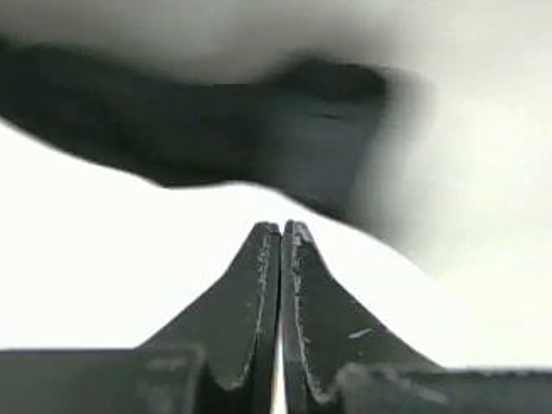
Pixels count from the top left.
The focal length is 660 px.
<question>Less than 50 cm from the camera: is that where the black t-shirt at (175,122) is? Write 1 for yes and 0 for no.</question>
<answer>1</answer>
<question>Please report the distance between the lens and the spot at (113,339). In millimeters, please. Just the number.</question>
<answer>298</answer>
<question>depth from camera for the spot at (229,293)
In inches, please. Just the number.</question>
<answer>4.0</answer>
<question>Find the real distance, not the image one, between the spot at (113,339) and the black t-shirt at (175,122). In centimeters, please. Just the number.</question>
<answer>11.5</answer>
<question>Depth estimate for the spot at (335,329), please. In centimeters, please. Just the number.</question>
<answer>8.7</answer>
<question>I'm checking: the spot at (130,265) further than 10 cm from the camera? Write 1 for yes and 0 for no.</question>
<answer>1</answer>
